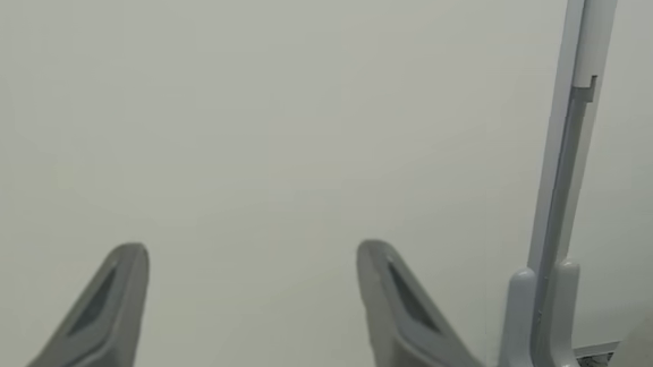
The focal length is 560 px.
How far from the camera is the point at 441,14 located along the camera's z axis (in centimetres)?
63.7

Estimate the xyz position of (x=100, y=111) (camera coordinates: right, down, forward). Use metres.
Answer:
(-0.217, -0.070, 0.522)

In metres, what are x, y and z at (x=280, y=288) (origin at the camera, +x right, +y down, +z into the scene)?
(-0.054, 0.126, 0.659)

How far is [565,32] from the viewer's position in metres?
0.712

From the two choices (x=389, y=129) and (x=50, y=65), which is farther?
(x=389, y=129)

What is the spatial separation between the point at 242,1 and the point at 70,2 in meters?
0.159

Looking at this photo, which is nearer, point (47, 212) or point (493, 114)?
point (47, 212)

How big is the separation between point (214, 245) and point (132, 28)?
0.794 feet

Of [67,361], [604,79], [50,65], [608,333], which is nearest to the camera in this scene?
[67,361]

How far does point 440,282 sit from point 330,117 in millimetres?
285

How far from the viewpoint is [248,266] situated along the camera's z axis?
63.3 centimetres

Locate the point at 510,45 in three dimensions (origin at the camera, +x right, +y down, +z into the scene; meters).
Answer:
(0.216, -0.162, 0.687)

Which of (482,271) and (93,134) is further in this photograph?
(482,271)

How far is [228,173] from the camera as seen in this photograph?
59.1 centimetres

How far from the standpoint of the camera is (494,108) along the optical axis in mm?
704

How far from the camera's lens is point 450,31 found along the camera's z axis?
649 mm

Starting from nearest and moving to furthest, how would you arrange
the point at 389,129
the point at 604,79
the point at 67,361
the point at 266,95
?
1. the point at 67,361
2. the point at 266,95
3. the point at 389,129
4. the point at 604,79

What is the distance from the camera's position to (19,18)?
0.473 meters

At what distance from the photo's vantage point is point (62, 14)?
0.486 m

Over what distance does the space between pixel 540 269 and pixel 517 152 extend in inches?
7.69

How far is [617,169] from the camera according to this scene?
2.679 feet

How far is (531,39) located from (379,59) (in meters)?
0.201

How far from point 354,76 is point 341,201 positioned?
143 millimetres
